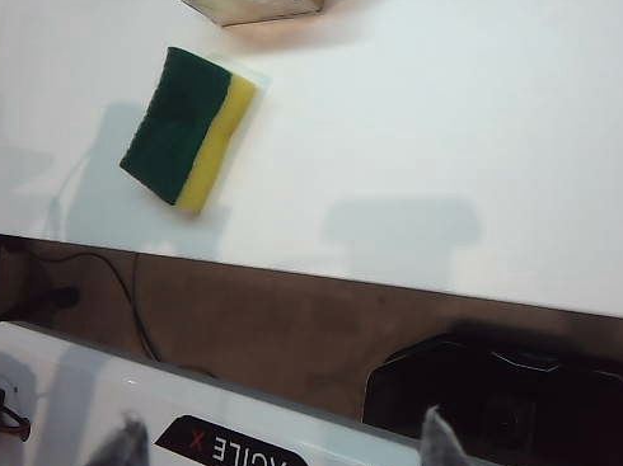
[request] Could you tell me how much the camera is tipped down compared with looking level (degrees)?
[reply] about 53°
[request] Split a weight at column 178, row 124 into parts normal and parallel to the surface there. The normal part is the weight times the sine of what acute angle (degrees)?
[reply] about 89°
